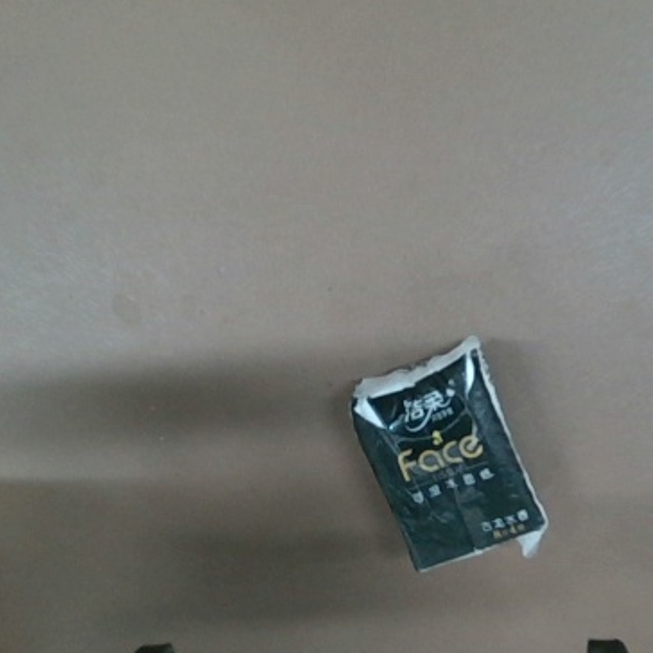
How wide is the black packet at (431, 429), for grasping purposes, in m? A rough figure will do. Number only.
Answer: 0.05
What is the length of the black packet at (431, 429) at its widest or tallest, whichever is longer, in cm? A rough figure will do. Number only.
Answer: 7
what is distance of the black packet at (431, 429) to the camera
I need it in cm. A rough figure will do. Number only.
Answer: 25
